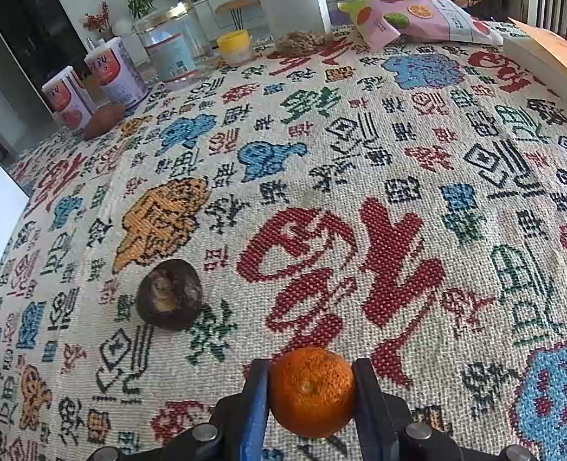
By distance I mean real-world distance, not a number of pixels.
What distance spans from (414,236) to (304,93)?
0.216 metres

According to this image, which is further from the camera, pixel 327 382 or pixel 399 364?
pixel 399 364

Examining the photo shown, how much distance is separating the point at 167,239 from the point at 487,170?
242mm

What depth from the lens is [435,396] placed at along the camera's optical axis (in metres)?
0.129

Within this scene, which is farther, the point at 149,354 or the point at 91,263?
the point at 91,263

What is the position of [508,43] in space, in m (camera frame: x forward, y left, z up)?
(0.309, -0.276, 0.258)

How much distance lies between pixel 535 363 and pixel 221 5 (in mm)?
2797

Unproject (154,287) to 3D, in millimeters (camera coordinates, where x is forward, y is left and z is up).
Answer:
(183, 75, -31)

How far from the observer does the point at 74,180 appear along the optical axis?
385 mm

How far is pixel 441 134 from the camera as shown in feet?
0.793

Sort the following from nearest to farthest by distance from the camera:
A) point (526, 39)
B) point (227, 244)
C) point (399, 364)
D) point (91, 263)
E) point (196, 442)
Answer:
point (196, 442)
point (399, 364)
point (227, 244)
point (91, 263)
point (526, 39)

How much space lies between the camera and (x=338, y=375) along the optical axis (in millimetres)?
96

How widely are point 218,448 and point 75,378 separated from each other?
19.1cm

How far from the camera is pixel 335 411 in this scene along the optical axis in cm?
8.9

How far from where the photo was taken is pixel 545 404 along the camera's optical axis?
0.106 meters

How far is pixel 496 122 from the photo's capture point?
0.768 ft

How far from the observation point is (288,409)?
0.302 feet

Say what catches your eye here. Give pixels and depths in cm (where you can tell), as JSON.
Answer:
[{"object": "clear container", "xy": [296, 8]}, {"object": "small orange mandarin", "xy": [312, 392], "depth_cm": 9.2}, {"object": "jar", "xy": [171, 49], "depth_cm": 40.1}, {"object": "snack bag", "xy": [418, 21], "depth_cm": 33.4}]
